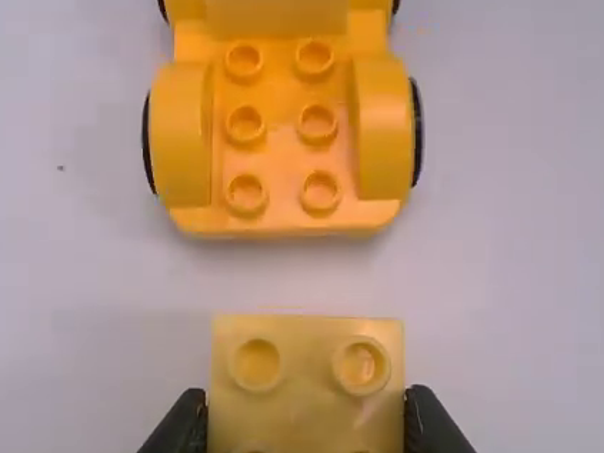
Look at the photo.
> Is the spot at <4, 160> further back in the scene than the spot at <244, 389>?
Yes
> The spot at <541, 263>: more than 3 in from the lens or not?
Yes
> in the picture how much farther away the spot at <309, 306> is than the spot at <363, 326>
1.7 in
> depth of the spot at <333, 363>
3.5 in
